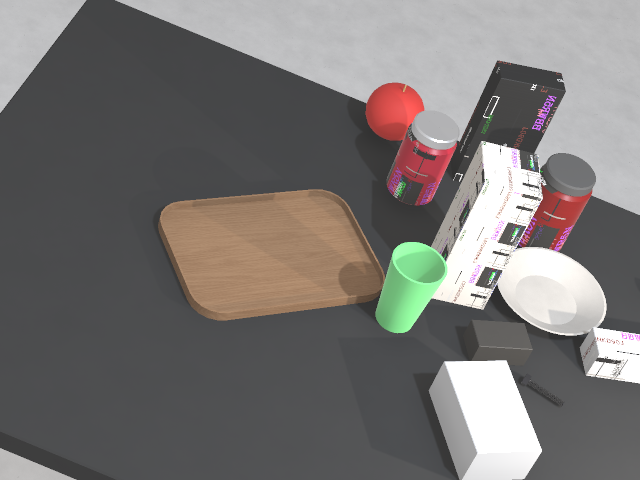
Give me the depth of the tray near (269, 253). A rough figure will do.
1.7 m
Need depth of the jar near (423, 157) from the camera. A rough figure will do.
1.8 m
Camera-to-spot at pixel (314, 135) range? A rough figure will do.
1.9 m
The box near (486, 222) — depth? A rough figure will do.
1.6 m
What's the spatial distance between the tray near (269, 253) and the jar near (423, 157)? A rough figure will do.
0.2 m
Estimate the extra distance from the camera to the spot at pixel (541, 157) compared with the spot at pixel (270, 425). A rough figure will do.
1.7 m
Quick one: depth of the spot at pixel (206, 233)? A rough figure will do.
1.7 m
Camera-to-spot at pixel (542, 282) range? A rough figure will do.
1.8 m
